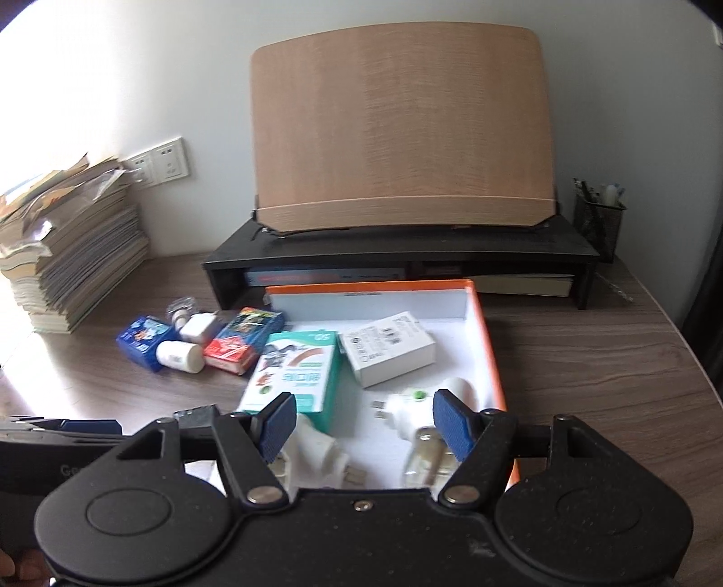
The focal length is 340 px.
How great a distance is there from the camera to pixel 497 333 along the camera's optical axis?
345 mm

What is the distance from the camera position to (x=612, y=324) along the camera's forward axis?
325mm

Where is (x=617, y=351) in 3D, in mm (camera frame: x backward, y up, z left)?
(-291, -39, -278)

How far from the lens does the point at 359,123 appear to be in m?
0.366

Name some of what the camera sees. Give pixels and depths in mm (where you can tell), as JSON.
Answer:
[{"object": "wooden board", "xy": [402, 127], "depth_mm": 359}, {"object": "teal carton", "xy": [298, 379], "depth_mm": 277}, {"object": "black riser", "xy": [407, 258], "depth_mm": 360}, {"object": "white cylinder", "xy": [181, 356], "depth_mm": 329}, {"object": "orange-rimmed white box", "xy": [490, 343]}, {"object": "white carton", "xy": [389, 348], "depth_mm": 303}]

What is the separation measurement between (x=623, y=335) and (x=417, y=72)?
1.309ft

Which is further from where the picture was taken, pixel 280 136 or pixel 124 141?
pixel 124 141

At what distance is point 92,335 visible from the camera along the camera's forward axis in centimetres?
44.0

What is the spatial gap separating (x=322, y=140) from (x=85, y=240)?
1.635 feet

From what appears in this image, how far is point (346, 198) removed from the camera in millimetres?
405

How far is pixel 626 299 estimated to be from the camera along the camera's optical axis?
35.6 cm

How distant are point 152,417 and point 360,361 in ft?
0.757

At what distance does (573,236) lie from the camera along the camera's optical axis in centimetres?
35.2

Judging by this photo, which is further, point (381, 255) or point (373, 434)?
point (381, 255)

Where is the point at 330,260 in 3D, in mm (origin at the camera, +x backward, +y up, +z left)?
(-377, 63, 37)

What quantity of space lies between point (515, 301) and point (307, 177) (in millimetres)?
305

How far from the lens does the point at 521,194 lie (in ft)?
1.187

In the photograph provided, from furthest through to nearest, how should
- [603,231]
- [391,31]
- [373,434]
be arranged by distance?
[603,231] → [391,31] → [373,434]
